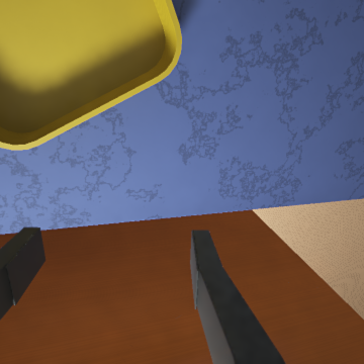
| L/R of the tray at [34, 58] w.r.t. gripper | left |
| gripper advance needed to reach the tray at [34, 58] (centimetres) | 19.9 |
